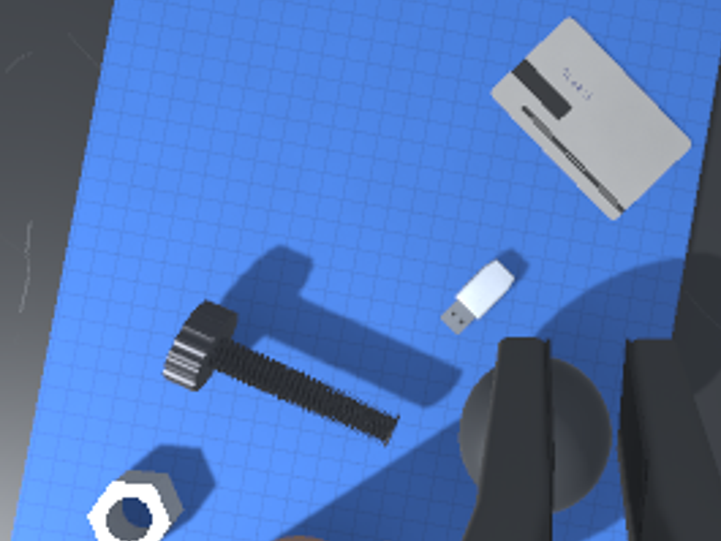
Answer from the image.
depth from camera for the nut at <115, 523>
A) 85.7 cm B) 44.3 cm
B
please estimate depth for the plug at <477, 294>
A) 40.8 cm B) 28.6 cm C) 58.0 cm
A
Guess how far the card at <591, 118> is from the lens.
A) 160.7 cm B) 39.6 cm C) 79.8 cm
B
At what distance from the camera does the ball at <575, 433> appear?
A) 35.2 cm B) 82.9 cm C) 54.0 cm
A
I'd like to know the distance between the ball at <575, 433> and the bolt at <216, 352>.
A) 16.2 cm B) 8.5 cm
A
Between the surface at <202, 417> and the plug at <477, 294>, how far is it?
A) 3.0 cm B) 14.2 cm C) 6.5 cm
B
